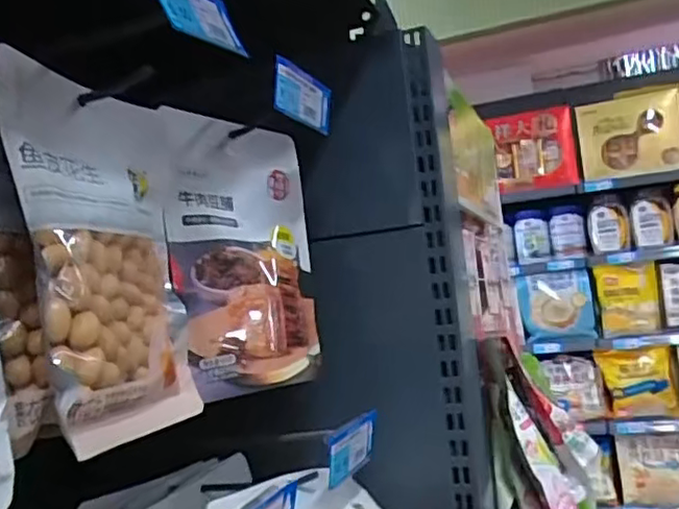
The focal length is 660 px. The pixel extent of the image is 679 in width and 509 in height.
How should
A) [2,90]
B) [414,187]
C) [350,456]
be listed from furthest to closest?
[414,187]
[350,456]
[2,90]

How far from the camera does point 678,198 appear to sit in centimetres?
227.5

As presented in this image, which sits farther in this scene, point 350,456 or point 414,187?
point 414,187

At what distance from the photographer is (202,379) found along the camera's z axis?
495 millimetres

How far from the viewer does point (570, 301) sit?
2383 mm

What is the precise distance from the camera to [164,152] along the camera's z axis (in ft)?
1.670

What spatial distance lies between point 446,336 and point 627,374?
1918 mm

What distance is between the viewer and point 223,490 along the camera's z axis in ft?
1.982

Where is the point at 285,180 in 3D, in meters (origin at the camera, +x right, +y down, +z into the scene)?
(-0.050, -0.068, 0.614)

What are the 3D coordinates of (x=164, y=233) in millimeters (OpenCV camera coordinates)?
(-127, -16, 486)

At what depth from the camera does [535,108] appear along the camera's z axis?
2.489 m

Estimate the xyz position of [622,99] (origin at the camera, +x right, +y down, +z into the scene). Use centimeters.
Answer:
(101.5, -55.6, 234.8)

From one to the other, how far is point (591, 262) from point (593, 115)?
21.21 inches

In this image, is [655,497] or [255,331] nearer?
[255,331]

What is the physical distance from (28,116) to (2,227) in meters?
0.064

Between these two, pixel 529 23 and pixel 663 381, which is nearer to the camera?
pixel 663 381

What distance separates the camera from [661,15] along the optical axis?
240.4 cm

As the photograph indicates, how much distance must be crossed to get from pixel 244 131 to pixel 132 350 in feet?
0.824

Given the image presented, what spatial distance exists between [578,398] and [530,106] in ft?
3.629

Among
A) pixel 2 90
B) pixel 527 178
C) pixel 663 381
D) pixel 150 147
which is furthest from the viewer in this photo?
pixel 527 178

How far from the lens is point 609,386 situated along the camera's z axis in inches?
91.03

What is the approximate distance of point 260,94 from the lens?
2.075ft

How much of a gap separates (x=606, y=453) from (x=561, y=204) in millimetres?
905
